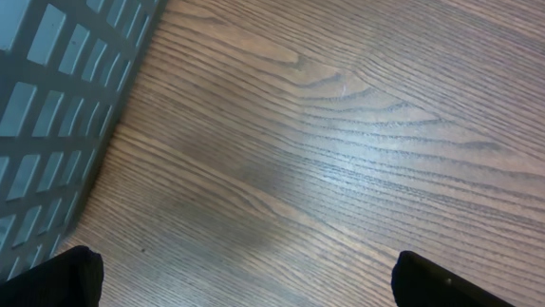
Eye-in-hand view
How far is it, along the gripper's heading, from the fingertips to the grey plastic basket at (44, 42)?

about 75 millimetres

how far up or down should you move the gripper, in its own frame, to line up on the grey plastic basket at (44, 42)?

58 millimetres up

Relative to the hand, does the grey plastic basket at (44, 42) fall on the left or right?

left

